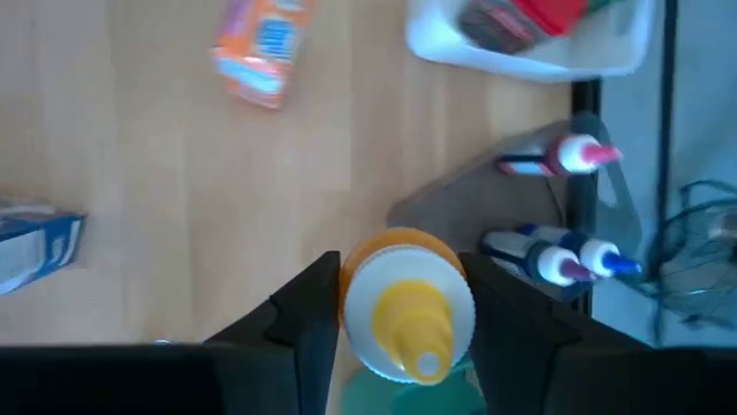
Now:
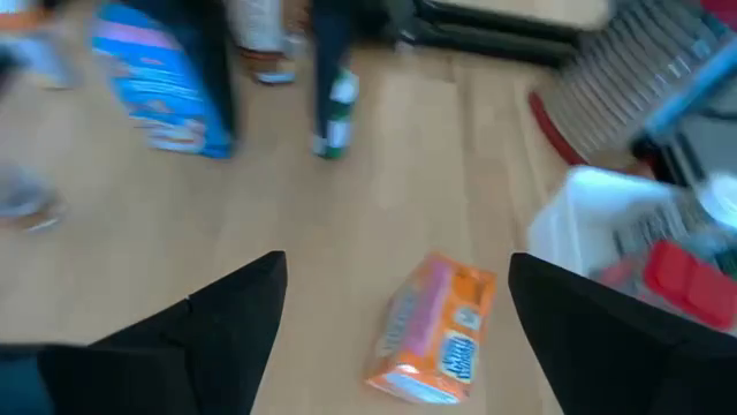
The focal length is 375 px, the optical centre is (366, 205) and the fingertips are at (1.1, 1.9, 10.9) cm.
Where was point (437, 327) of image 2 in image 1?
[252, 10]
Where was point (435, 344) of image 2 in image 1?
[251, 26]
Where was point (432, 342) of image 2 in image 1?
[247, 25]
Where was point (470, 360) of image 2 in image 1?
[286, 42]
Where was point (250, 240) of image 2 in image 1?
out of view
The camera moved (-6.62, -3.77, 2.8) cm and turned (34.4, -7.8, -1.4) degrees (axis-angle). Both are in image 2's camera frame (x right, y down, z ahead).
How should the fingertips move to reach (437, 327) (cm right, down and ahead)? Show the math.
In image 1: (252, 10)
Lens distortion: small
Without the rotation = (252, 10) rotated by (-34.4, 7.8, 1.4) degrees = (318, 251)
Disparity in x = 318 − 437 = -119 px
Pixels from centre = 318 − 366 = -48 px
Depth = (focal length × move right − pixels from centre × move ahead) ÷ disparity = (375 × (-6.62) − (-48) × 2.8) ÷ (-119) = (-2482.5 − (-134.4)) ÷ (-119) = -2348.1 ÷ (-119) = 19.7 cm
Right of the camera = (x − centre x) × depth ÷ focal length = (437 − 366) × 19.7 ÷ 375 = 3.7 cm
Down from the camera = (y − centre y) × depth ÷ focal length = (327 − 205) × 19.7 ÷ 375 = 6.4 cm
Offset = (right, down, depth) − fingertips = (3.7, 6.4, 19.7) − (1.1, 1.9, 10.9) = (2.6, 4.5, 8.8) cm
Between the fingers? no
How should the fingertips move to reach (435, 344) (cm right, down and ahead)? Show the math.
In image 1: (251, 26)
Lens distortion: small
Without the rotation = (251, 26) rotated by (-34.4, 7.8, 1.4) degrees = (315, 264)
Disparity in x = 315 − 435 = -120 px
Pixels from centre = 315 − 366 = -51 px
Depth = (focal length × move right − pixels from centre × move ahead) ÷ disparity = (375 × (-6.62) − (-51) × 2.8) ÷ (-120) = (-2482.5 − (-142.8)) ÷ (-120) = -2339.7 ÷ (-120) = 19.5 cm
Right of the camera = (x − centre x) × depth ÷ focal length = (435 − 366) × 19.5 ÷ 375 = 3.6 cm
Down from the camera = (y − centre y) × depth ÷ focal length = (344 − 205) × 19.5 ÷ 375 = 7.2 cm
Offset = (right, down, depth) − fingertips = (3.6, 7.2, 19.5) − (1.1, 1.9, 10.9) = (2.5, 5.3, 8.6) cm
Between the fingers? no
